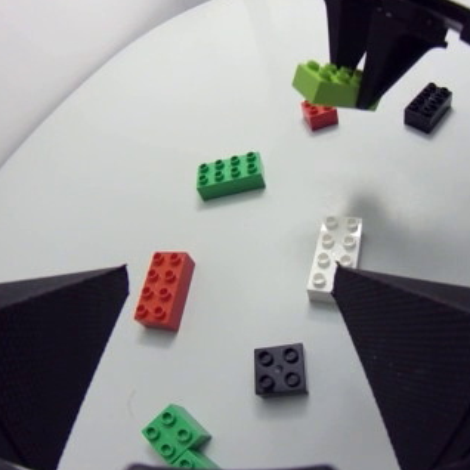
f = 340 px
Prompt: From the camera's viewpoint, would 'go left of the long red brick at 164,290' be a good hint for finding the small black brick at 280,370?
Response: no

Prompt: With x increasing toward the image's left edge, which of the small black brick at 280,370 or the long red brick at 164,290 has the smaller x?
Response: the small black brick

